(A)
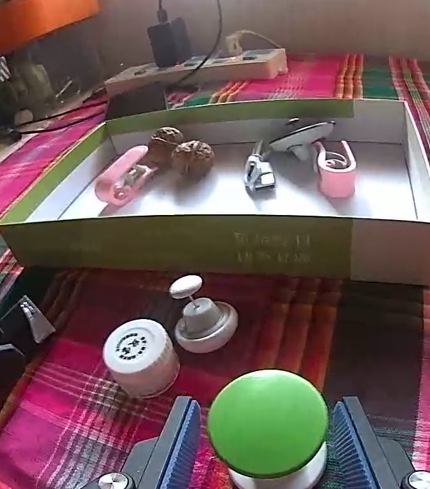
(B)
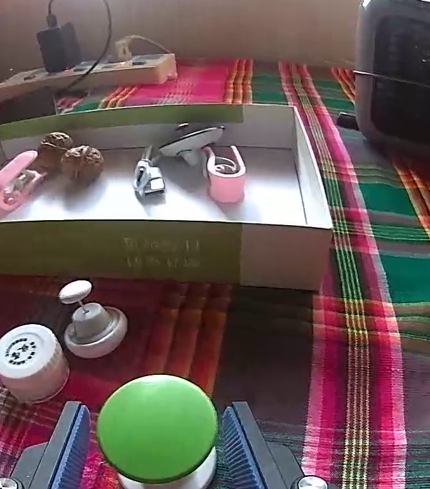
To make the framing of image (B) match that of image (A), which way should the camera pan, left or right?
left
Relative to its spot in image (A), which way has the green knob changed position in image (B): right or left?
left
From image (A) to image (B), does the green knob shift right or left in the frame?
left
